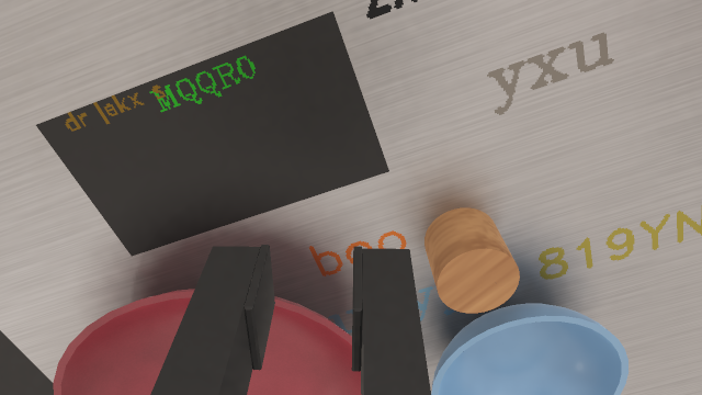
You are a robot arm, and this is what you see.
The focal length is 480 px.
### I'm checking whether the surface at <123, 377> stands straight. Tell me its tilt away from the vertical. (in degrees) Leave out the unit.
57

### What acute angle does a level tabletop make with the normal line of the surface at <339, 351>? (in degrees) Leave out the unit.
53

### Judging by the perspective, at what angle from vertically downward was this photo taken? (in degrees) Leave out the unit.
30

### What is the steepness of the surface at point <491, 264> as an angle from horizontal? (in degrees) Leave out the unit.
0

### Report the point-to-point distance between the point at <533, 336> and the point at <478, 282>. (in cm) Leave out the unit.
7.0

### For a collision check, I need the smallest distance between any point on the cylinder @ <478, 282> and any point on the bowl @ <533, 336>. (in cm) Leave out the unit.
1.1

